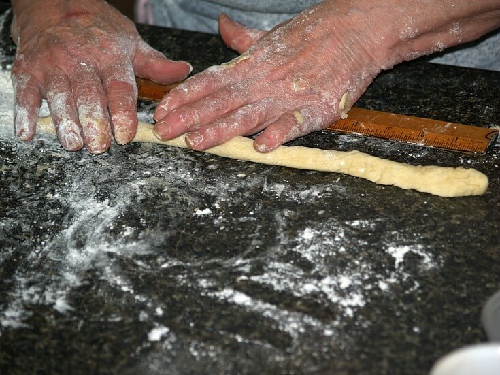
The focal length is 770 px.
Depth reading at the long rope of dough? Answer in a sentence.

Along the camera's viewing axis, the long rope of dough is 49.9 cm out.

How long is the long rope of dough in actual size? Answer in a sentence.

The length of the long rope of dough is about 29.0 cm.

